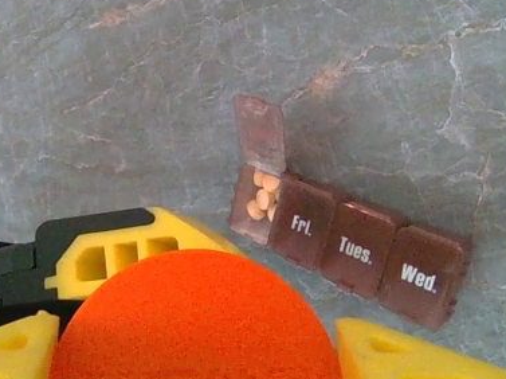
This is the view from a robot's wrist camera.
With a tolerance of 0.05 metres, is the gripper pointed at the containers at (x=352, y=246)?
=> no
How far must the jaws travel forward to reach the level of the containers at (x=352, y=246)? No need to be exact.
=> approximately 12 centimetres
